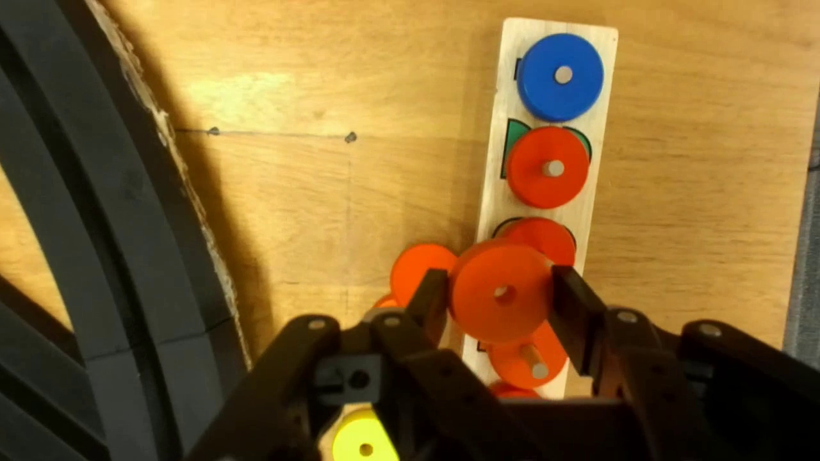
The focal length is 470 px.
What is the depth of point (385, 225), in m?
0.239
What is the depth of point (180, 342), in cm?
19.5
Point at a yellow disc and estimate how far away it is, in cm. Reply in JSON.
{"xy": [366, 441], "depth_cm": 24.2}
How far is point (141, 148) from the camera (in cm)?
19.2
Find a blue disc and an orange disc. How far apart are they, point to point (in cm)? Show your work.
Blue disc: pixel (557, 102), depth ≈ 20.8 cm
Orange disc: pixel (500, 305), depth ≈ 15.8 cm
Offset across the image ≈ 8.9 cm
Depth offset = 20.8 − 15.8 = 5.0 cm
Total distance = √(offset across the image² + depth offset²) = √(8.9² + 5.0²) = 10.2 cm
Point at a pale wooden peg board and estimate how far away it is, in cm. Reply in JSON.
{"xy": [496, 205], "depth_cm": 22.5}
